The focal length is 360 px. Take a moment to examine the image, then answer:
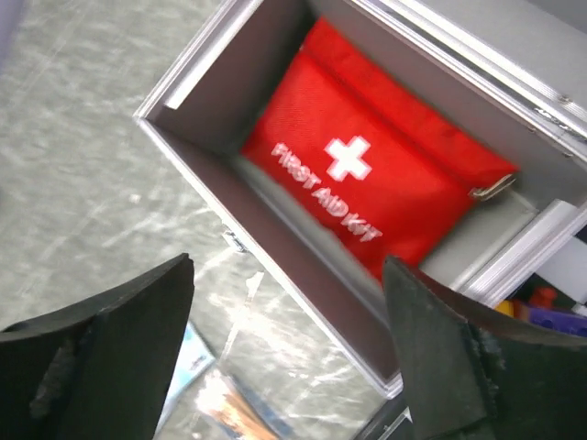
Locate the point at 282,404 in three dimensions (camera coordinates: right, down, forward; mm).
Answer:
(-16, 170, 326)

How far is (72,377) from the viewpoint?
0.073m

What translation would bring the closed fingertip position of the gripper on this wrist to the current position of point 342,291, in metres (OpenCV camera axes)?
(0.039, 0.040, 0.136)

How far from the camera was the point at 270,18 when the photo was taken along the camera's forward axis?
0.272 meters

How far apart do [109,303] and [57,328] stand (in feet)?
0.065

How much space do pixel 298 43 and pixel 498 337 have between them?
309mm

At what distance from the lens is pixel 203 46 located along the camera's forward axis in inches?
10.07

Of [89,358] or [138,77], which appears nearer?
[89,358]

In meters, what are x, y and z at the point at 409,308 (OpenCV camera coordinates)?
(0.035, 0.029, 0.116)

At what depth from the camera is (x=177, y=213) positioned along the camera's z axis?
1.270 ft

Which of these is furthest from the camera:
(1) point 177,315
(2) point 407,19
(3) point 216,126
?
(3) point 216,126

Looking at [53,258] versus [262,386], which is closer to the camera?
[262,386]

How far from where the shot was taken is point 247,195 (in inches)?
12.42

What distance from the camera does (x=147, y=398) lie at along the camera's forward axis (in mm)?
107

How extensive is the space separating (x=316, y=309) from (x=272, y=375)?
0.532ft

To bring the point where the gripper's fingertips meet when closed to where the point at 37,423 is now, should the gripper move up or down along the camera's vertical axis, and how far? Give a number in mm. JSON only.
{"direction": "down", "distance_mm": 20}

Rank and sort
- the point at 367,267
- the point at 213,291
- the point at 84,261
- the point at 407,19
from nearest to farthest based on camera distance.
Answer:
1. the point at 407,19
2. the point at 367,267
3. the point at 213,291
4. the point at 84,261

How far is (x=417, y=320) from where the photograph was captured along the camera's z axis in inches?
4.23

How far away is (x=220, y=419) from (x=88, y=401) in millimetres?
301

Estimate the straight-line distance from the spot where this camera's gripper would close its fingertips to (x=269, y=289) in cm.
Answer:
20.1

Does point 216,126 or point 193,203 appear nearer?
point 216,126

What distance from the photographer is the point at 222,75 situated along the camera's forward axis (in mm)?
278

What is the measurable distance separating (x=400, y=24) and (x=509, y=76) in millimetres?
69

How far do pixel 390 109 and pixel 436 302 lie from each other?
0.691 ft

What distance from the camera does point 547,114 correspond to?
17.7 centimetres

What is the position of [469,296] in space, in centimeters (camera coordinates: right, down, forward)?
(8.8, 4.1, 18.8)

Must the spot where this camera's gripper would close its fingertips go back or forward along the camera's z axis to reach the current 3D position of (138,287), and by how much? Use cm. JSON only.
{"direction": "back", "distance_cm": 4.5}
